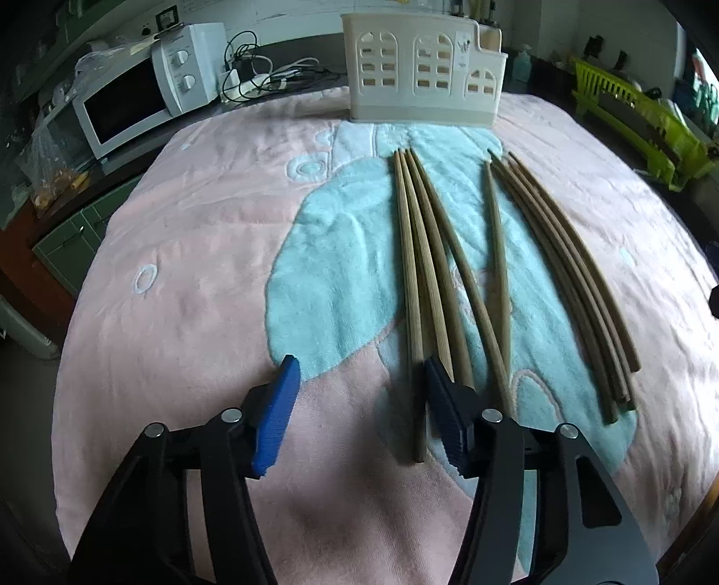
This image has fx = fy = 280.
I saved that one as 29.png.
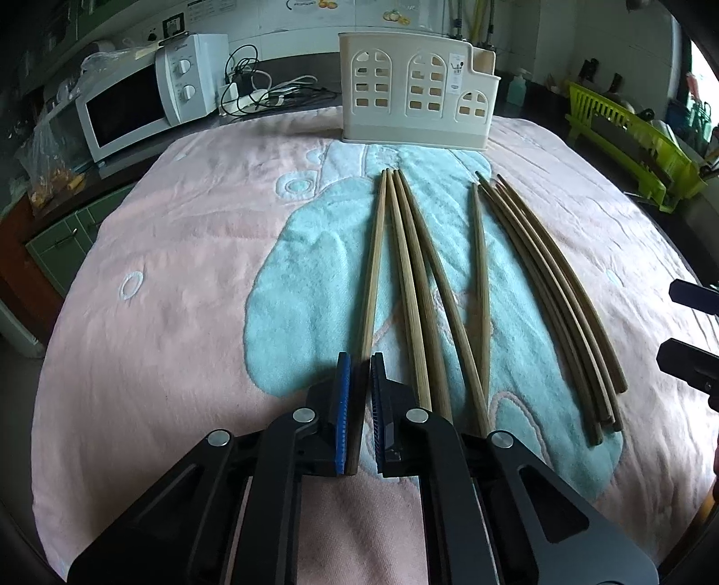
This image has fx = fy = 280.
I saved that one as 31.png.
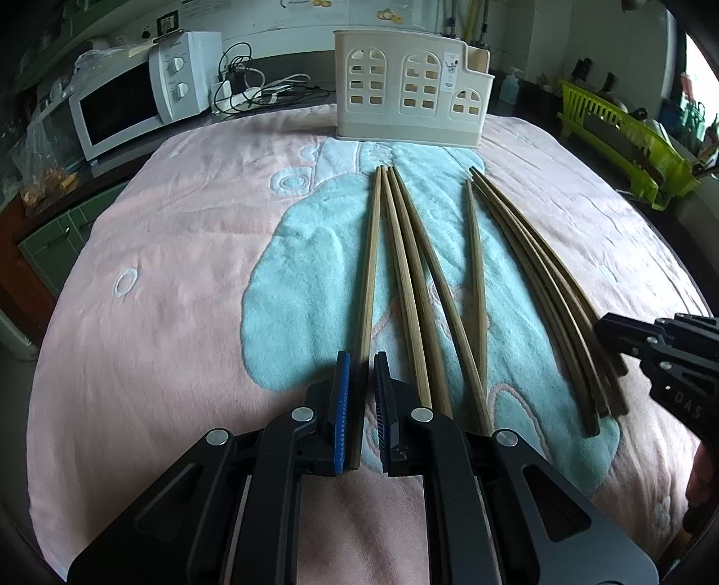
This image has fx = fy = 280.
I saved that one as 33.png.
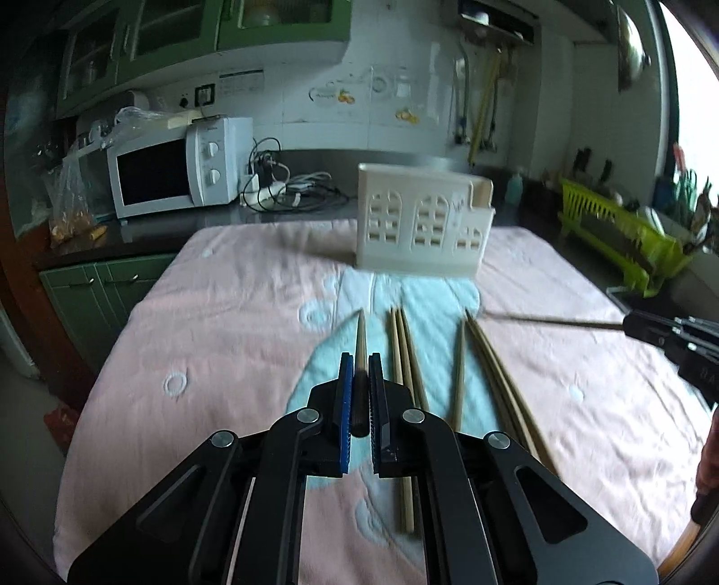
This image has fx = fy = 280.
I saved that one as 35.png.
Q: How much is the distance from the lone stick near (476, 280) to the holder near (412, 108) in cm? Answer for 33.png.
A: Best guess: 23.5 cm.
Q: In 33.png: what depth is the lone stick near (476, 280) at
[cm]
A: Depth: 16.1 cm.
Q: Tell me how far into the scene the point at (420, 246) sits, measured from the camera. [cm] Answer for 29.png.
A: About 16.4 cm.
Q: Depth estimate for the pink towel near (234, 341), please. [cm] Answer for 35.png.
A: Estimated at 25.8 cm.
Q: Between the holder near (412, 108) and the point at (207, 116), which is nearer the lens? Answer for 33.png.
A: The holder near (412, 108) is in front.
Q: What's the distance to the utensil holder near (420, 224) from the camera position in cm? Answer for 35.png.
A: Close to 35.7 cm.
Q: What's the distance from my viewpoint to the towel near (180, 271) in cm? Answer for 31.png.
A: Approximately 16.7 cm.
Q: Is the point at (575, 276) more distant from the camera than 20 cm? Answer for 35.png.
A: yes
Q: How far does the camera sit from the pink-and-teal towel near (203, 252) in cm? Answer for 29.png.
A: Approximately 17.4 cm.
